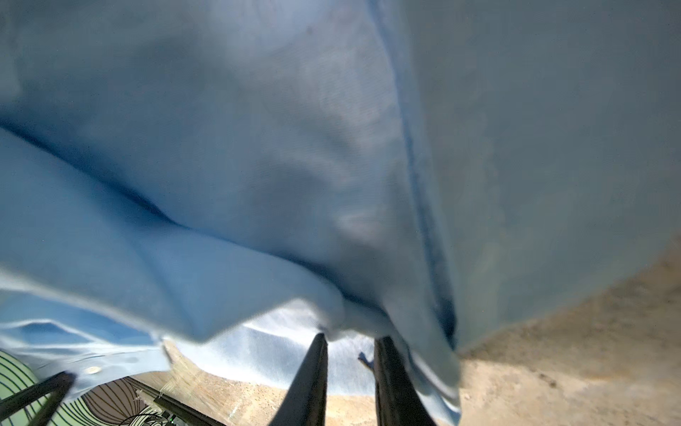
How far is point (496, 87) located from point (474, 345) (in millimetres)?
71

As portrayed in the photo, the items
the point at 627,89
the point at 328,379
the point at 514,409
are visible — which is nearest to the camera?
the point at 627,89

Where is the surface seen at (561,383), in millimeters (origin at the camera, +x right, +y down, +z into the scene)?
(64, 49, 72)

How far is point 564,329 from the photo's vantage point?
63mm

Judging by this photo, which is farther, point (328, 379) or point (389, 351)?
point (328, 379)

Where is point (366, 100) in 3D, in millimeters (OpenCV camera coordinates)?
(4, -22, 51)

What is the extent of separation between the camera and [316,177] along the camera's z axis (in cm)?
6.2

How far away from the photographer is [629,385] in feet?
0.21

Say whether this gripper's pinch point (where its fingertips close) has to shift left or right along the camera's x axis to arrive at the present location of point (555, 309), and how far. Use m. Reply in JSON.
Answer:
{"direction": "right", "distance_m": 0.053}

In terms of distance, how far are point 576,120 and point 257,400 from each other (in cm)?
27.2

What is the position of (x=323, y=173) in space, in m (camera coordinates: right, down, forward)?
(-0.007, -0.009, 0.061)

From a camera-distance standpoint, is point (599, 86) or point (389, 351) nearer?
point (599, 86)

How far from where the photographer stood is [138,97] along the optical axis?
64 millimetres

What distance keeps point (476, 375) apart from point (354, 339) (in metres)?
0.04

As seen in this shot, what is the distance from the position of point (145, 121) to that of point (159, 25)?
2.5 centimetres

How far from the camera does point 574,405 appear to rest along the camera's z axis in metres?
0.07

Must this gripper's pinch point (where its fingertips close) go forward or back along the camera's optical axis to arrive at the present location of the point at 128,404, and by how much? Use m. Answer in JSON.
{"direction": "forward", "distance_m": 0.522}

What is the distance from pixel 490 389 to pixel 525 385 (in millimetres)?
12

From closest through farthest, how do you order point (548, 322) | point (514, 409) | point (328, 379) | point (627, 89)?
point (627, 89) < point (548, 322) < point (514, 409) < point (328, 379)

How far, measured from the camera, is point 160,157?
7.0 centimetres

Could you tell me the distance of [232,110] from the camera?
59 millimetres

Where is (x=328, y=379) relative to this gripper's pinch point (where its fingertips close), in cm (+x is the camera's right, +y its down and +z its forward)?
(-0.9, 2.4, 1.8)

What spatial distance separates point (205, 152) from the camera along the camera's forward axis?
0.07 meters

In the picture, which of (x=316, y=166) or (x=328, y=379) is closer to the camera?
(x=316, y=166)

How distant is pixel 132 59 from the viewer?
6.1cm

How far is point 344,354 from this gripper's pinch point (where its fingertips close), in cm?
1.1
